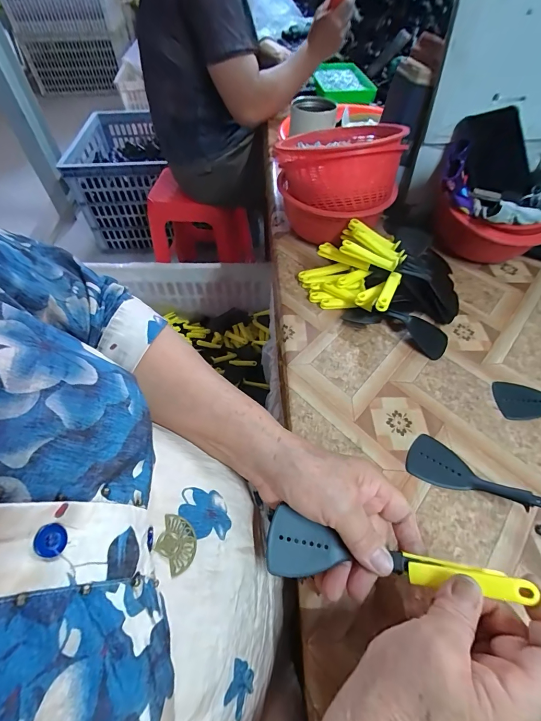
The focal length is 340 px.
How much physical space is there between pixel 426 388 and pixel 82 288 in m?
0.37

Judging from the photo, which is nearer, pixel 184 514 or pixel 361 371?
pixel 184 514

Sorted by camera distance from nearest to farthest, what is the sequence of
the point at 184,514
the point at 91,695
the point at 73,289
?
the point at 91,695
the point at 184,514
the point at 73,289

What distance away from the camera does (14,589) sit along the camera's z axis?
0.12m

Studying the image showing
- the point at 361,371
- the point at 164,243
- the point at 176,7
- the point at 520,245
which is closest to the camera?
the point at 361,371

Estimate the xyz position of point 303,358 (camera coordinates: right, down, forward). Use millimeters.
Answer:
(40, -3, 418)

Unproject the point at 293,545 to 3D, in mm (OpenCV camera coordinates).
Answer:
(17, 141, 258)

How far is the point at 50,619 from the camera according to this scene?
0.417ft

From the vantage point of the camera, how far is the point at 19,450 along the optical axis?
14.4 centimetres

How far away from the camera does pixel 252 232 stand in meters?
1.58

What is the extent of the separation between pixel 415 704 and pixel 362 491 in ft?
0.38

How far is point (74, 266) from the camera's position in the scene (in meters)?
0.29

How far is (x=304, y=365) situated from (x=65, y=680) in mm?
331

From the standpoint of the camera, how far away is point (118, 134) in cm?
178.6

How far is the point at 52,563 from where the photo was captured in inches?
5.29

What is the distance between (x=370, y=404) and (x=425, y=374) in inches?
3.27

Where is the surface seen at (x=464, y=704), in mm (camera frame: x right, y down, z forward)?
(99, 175, 172)

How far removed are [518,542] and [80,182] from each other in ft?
5.90

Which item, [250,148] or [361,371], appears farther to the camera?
[250,148]

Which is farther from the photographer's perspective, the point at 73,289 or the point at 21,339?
the point at 73,289

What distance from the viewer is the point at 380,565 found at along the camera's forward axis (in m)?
0.25

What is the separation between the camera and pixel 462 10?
1.291 ft

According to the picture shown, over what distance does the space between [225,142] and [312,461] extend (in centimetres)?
93.2
